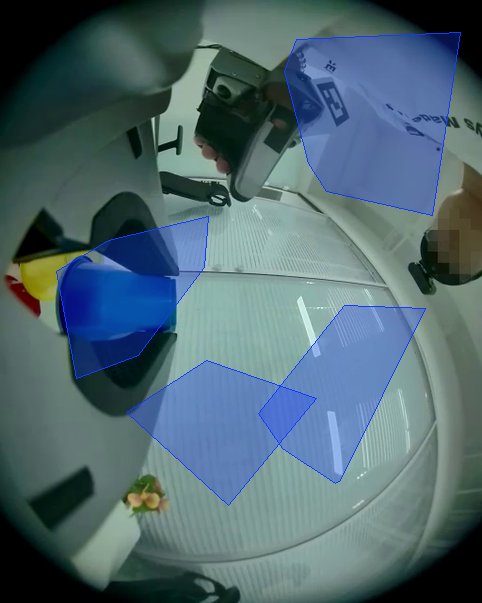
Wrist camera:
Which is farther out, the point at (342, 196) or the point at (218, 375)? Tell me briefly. The point at (342, 196), by depth.
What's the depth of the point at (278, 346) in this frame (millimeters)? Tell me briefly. 476 millimetres.
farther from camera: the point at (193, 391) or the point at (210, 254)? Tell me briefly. Looks like the point at (210, 254).
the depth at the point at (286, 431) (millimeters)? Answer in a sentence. The depth is 319 millimetres.
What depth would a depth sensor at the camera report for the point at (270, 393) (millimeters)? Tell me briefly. Roughly 383 millimetres from the viewpoint.
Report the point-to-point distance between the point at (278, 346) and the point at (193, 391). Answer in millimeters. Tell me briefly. ~306 millimetres
